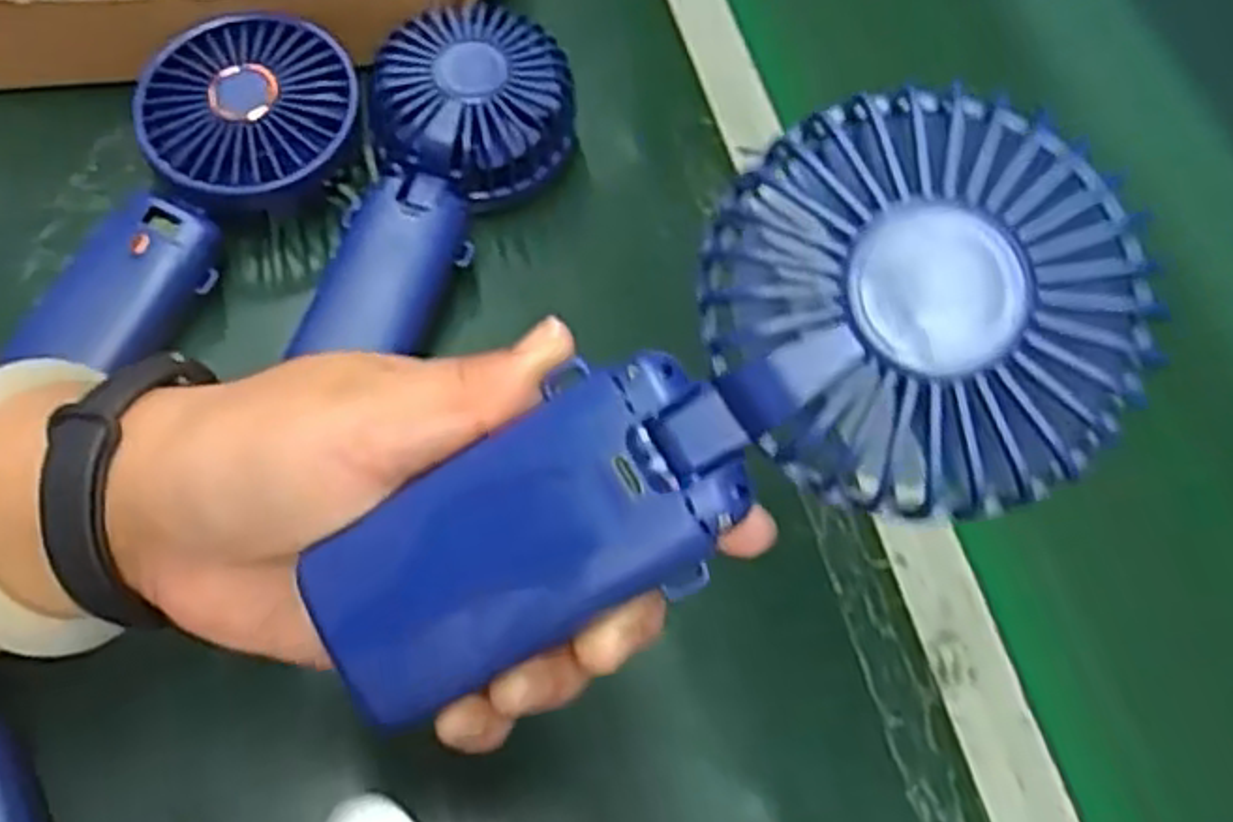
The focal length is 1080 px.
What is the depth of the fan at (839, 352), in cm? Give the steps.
Endpoints: (297, 568), (1148, 259)
Actual span ≈ 18.1 cm
Span in the image = √((1148 − 297)² + (568 − 259)²) = 905 px
Depth = focal length × actual span / span in the image = 1080 × 18.1 / 905 = 21.6 cm
